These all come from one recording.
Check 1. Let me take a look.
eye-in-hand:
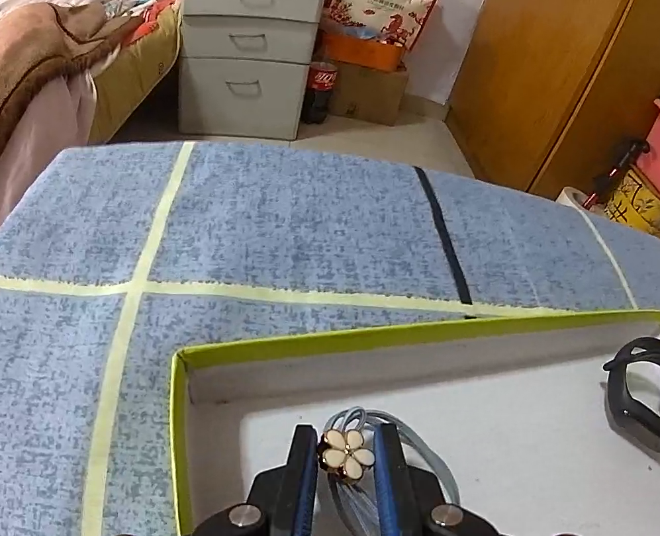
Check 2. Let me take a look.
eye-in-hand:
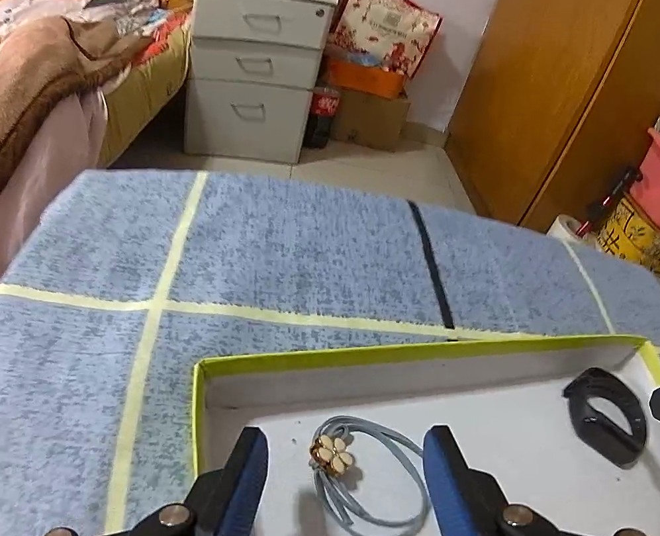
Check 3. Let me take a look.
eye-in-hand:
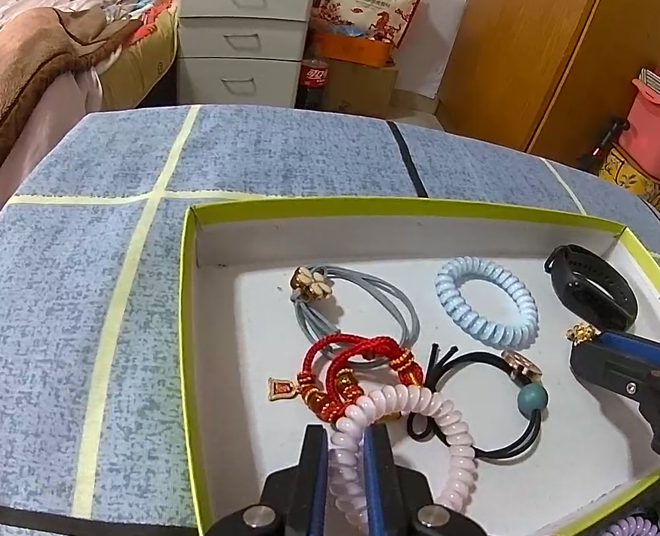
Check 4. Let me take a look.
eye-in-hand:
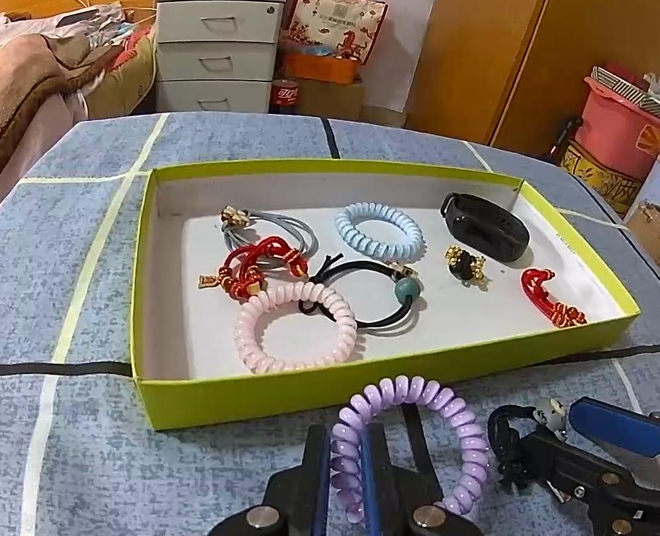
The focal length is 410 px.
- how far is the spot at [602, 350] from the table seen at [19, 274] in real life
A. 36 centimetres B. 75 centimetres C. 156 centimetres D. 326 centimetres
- A.
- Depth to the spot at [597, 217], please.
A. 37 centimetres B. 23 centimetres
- A.
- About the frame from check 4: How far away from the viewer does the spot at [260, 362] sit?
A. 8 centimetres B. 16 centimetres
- B.
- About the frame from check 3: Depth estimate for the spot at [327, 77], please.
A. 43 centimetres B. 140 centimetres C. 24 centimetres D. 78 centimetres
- B.
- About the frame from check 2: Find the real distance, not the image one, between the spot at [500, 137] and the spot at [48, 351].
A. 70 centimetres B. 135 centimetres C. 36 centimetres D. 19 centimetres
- B.
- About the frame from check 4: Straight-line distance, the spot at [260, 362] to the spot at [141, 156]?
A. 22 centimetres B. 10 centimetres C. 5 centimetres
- A.
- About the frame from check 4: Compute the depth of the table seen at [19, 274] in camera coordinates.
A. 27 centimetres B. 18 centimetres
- B.
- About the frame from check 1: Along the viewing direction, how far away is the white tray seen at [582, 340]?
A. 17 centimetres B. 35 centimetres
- A.
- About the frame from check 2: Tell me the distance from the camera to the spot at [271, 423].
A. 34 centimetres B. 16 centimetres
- B.
